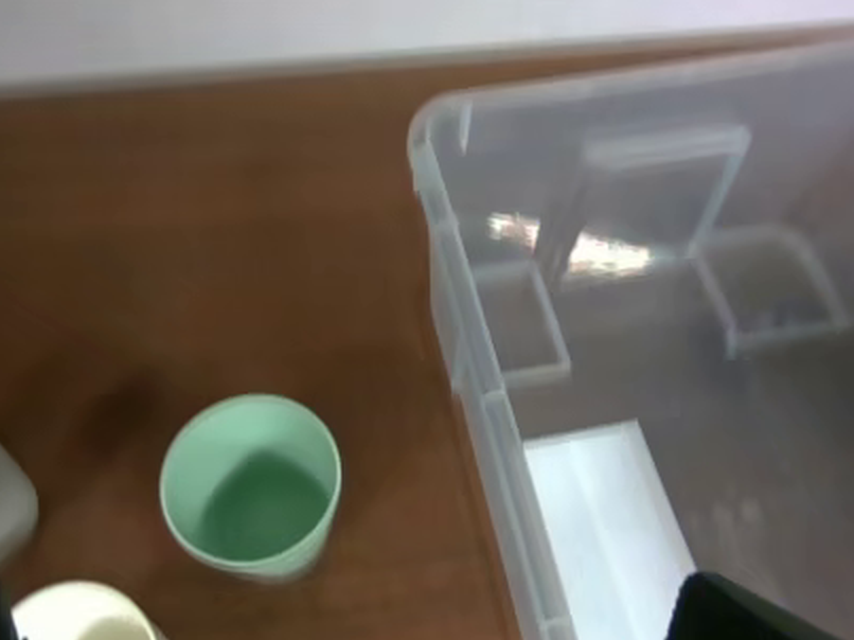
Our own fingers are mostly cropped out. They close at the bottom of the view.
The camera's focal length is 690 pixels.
range to the green cup from gripper tips: 27 centimeters.
